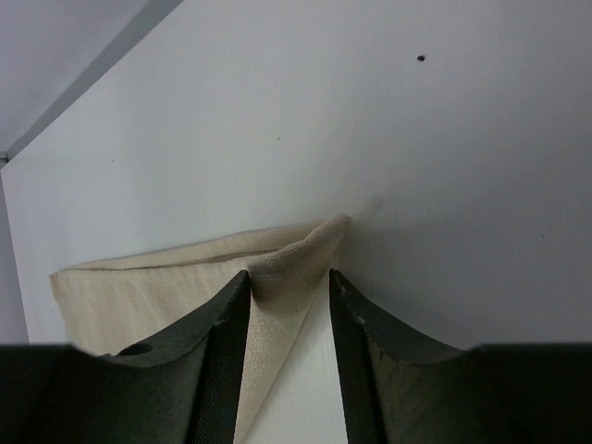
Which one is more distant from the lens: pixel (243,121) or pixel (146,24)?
The farther one is pixel (146,24).
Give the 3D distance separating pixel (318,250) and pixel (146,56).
Around 7 inches.
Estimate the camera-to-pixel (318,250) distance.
The depth is 5 inches.
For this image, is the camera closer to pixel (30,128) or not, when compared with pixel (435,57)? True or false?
false
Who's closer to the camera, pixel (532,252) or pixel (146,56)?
Should be pixel (532,252).
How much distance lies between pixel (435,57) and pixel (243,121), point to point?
They're about 4 inches apart.
